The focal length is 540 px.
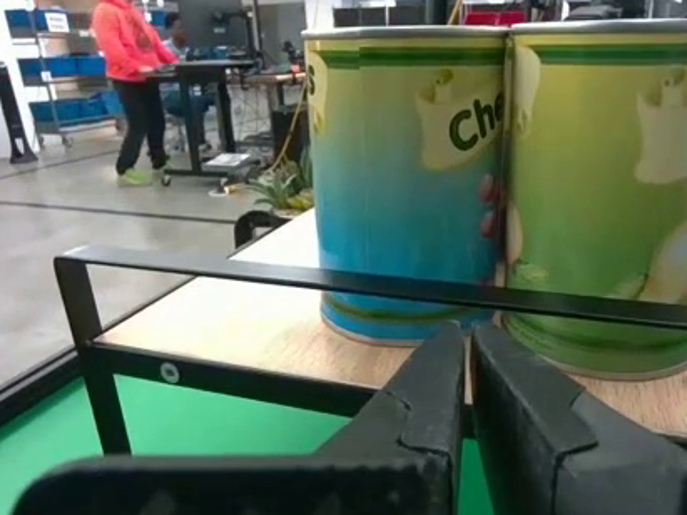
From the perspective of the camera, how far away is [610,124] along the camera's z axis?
0.13 metres

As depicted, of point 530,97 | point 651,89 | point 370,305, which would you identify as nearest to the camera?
point 651,89

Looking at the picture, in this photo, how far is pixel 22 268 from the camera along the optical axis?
3014 millimetres

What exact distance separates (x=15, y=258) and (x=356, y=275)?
3.45 metres

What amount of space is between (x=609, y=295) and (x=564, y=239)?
2.0 centimetres

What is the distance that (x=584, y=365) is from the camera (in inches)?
5.91

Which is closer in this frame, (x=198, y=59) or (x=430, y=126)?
(x=430, y=126)

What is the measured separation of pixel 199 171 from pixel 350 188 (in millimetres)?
4485

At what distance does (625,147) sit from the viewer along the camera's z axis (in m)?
0.13

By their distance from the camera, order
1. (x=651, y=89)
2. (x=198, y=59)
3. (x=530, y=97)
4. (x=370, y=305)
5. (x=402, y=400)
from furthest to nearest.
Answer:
(x=198, y=59) > (x=370, y=305) > (x=530, y=97) > (x=651, y=89) > (x=402, y=400)

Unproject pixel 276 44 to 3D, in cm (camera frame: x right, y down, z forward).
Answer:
(-57.7, -189.6, 489.7)

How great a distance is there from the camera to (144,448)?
36.7cm

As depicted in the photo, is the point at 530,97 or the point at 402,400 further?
the point at 530,97

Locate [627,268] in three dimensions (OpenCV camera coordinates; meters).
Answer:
(0.078, 0.003, 0.139)

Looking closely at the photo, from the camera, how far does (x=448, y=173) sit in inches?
6.23

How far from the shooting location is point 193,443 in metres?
0.37

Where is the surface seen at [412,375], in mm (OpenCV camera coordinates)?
(10, 17, 79)

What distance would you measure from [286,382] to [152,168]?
463.5cm

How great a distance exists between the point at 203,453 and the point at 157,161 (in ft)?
14.28

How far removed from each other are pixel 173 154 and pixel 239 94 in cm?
75.3

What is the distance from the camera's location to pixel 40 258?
312.5cm

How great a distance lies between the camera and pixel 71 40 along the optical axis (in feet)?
16.74

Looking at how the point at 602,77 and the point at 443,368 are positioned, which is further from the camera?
the point at 602,77
